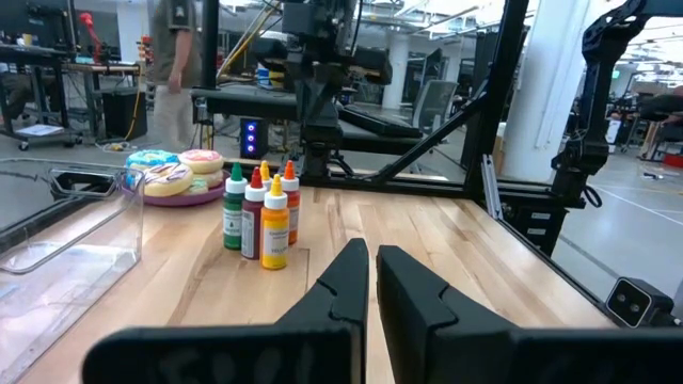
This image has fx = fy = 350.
How far is the spot at [524, 322] from where the picture was taken? Answer: The estimated depth of the spot at [524, 322] from the camera is 38.9 centimeters.
If I'm looking through this camera, how far away is the spot at [204, 271]? Answer: In camera coordinates, the spot at [204, 271] has a depth of 42.1 centimeters.
Is it more than 200 centimeters from the camera to the spot at [61, 32]? Yes or no? Answer: yes
Depth of the spot at [212, 296] from the viewer? Answer: The spot at [212, 296] appears at a camera distance of 37.9 centimeters.
Depth-wise, which is further back, the spot at [400, 20] or the spot at [403, 240]? Answer: Checking the spot at [400, 20] against the spot at [403, 240], the farther from the camera turns out to be the spot at [400, 20].
Is distance camera to the spot at [101, 255] smaller than 20 centimeters? Yes or no? Answer: no
how far apart the spot at [212, 296] and the spot at [204, 271] Answer: Going straight from the spot at [212, 296] to the spot at [204, 271] covers 5.3 centimeters.
